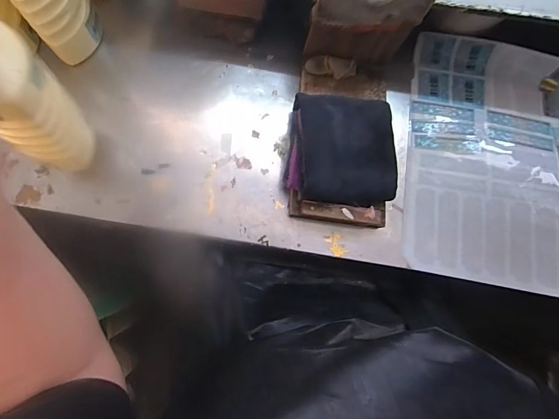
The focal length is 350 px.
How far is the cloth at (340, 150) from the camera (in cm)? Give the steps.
Edge pixels: (340, 96), (340, 205)
Physical span ≈ 13.2 cm
Apparent span = 205 - 96 = 109 px
Distance = focal length × physical span / apparent span = 350 × 13.2 / 109 = 42.4 cm
